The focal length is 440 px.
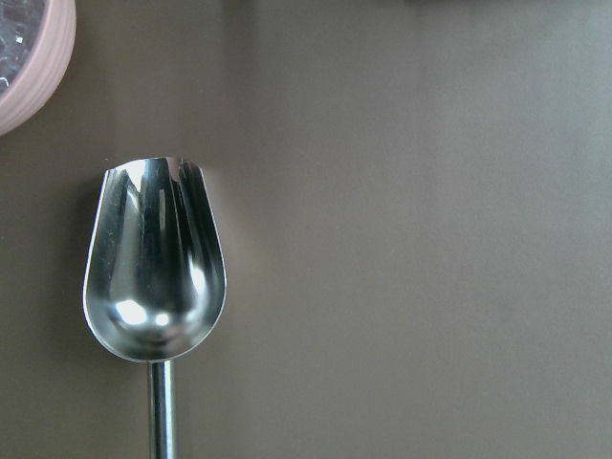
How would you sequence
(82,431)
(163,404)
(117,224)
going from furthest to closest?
(82,431) → (117,224) → (163,404)

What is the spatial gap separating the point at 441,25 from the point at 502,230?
16.7 cm

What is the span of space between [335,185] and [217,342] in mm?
152

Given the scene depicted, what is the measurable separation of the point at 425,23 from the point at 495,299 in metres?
0.22

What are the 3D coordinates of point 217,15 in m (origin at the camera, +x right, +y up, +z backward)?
(-0.068, 0.162, -0.336)

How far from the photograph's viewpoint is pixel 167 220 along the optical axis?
1.066ft

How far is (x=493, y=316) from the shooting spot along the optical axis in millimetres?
351

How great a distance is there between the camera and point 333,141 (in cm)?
34.2

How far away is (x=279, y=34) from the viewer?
1.110 feet

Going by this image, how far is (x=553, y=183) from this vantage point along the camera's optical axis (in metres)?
0.35

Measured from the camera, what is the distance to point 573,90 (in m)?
0.35

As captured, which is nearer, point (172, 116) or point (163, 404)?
point (163, 404)

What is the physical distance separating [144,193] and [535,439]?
0.36m

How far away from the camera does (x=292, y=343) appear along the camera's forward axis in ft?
1.13

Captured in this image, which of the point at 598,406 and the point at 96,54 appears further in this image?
the point at 598,406

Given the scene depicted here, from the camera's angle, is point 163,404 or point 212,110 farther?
point 212,110

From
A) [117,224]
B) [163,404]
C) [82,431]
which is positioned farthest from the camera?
[82,431]

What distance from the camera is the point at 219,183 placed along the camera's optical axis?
13.39 inches

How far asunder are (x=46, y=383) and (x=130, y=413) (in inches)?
2.68

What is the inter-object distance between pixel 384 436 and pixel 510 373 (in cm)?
11.2

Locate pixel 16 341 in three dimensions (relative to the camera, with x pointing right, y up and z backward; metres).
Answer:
(-0.222, -0.087, -0.337)

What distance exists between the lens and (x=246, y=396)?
345 millimetres

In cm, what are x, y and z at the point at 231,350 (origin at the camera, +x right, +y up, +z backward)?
(-5.9, -9.5, -34.4)
